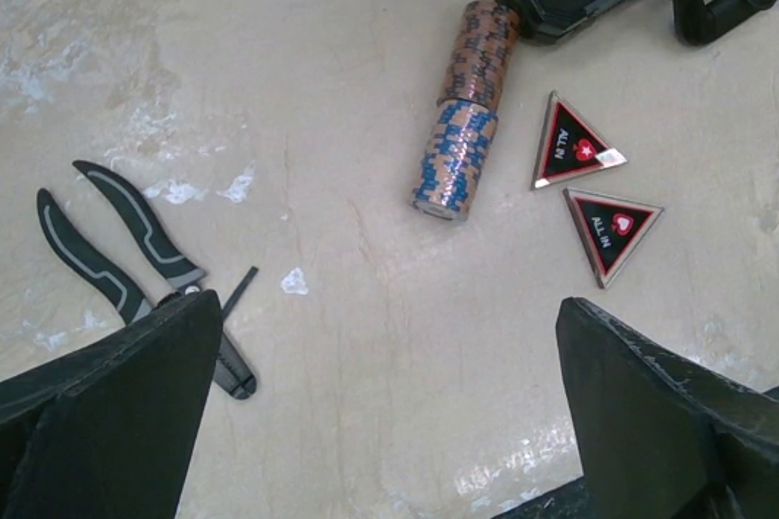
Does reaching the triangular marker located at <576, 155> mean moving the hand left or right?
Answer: Right.
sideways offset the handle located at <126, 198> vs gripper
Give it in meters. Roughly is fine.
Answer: Left 0.17 meters.
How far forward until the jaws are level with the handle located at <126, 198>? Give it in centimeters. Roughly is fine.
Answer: 17 centimeters.
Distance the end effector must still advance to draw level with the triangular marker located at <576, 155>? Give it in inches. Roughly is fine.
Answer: 9 inches.
